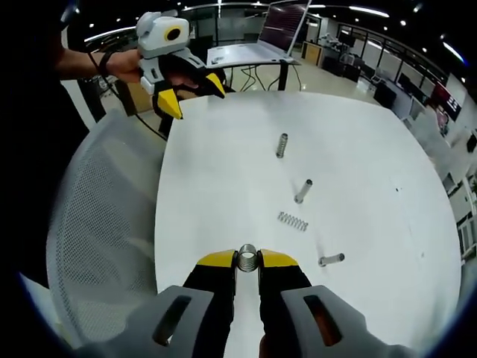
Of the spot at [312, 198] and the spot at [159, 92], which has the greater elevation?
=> The spot at [159, 92].
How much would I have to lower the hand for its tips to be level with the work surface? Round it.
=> 0.11 meters.
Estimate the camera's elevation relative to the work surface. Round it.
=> 0.24 meters.
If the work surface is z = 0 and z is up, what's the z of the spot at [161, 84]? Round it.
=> 0.18 meters.
